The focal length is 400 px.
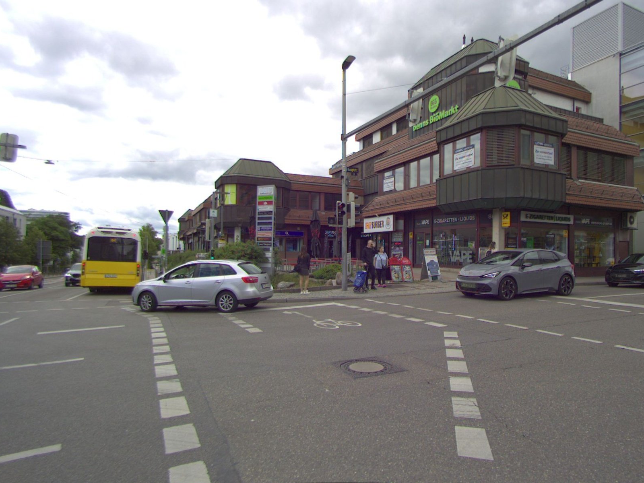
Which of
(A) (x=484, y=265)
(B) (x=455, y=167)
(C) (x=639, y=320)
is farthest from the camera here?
(B) (x=455, y=167)

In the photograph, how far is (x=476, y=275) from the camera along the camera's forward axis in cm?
1215

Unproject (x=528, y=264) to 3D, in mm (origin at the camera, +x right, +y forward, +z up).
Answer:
(6538, 12158, -702)

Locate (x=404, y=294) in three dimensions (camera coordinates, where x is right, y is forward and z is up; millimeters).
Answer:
(2714, 12792, -1680)

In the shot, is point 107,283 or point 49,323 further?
point 107,283

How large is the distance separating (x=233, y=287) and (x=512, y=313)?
7.14 metres

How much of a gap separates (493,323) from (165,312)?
27.3ft

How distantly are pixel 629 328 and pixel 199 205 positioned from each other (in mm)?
55982

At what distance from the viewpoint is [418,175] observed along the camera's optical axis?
24.2 m

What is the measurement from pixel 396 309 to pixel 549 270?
6440 mm

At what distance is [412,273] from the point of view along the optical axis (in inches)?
767

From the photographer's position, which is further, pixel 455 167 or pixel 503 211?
pixel 455 167

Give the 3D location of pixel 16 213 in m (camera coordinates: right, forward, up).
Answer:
(-49.99, 68.32, 4.48)

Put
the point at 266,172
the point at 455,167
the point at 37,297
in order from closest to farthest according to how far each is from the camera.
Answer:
the point at 37,297 < the point at 455,167 < the point at 266,172

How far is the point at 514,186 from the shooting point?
1746 cm

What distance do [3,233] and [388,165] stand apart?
172ft

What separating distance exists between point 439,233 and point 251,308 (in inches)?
576

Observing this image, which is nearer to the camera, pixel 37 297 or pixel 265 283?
pixel 265 283

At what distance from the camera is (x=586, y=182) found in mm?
20716

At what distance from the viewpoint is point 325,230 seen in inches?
1524

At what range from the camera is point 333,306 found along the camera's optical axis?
427 inches

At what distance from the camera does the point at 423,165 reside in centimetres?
2753

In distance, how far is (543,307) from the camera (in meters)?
9.43
